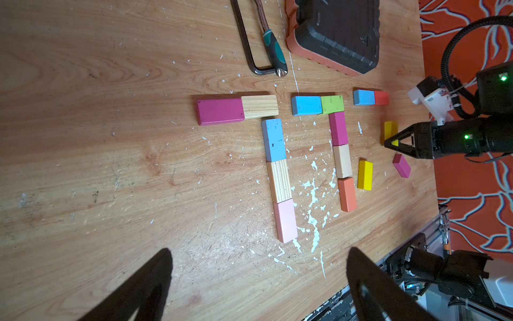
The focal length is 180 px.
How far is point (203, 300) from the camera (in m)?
0.23
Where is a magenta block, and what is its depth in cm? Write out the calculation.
Pixel: (216, 110)
Edge pixels: (198, 112), (243, 109)
Span in the image = √((243 − 198)² + (112 − 109)²) = 45 px
Actual span ≈ 6.0 cm
Distance from the camera = focal length × actual span ÷ span in the image = 180 × 6.0 ÷ 45 = 24.0 cm
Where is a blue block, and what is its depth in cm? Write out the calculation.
Pixel: (271, 125)
Edge pixels: (264, 141), (283, 138)
Span in the image = √((283 − 264)² + (141 − 138)²) = 19 px
Actual span ≈ 3.1 cm
Distance from the camera = focal length × actual span ÷ span in the image = 180 × 3.1 ÷ 19 = 29.4 cm
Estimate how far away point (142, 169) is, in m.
0.20
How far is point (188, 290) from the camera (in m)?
0.22
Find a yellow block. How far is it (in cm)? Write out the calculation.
Pixel: (366, 166)
Edge pixels: (364, 189), (366, 161)
Span in the image = √((366 − 364)² + (189 − 161)²) = 28 px
Actual span ≈ 5.7 cm
Distance from the camera = focal length × actual span ÷ span in the image = 180 × 5.7 ÷ 28 = 36.6 cm
